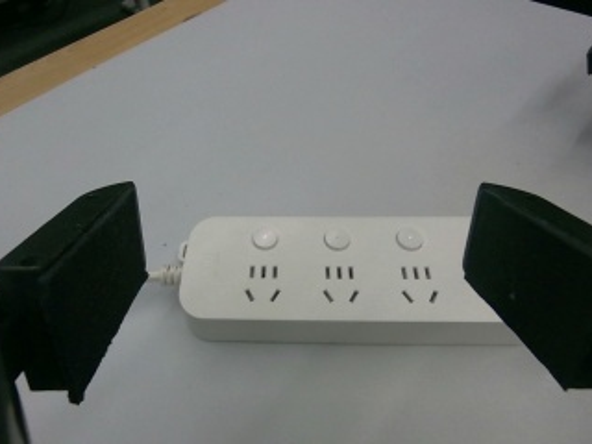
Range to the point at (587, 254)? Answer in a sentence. The picture puts the point at (587, 254) at a depth of 72mm.
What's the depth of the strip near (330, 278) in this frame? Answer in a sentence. From the look of it, the strip near (330, 278) is 224mm from the camera.
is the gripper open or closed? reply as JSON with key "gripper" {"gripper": "open"}
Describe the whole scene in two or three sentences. A white power strip with a row of round buttons and slotted outlets lies on a plain pale grey-white surface, its cord leaving from the left end. Two dark gripper fingers come in from the left and right edges, partly covering the view. A light wood-coloured edge runs across the top left corner, with a dark area beyond it.
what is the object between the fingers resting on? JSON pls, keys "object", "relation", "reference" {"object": "white power strip", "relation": "on", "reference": "pale grey-white surface"}
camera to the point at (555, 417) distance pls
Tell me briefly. The depth at the point at (555, 417) is 211mm.
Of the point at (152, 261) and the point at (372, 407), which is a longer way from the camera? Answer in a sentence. Of the two, the point at (152, 261) and the point at (372, 407), the farther is the point at (152, 261).
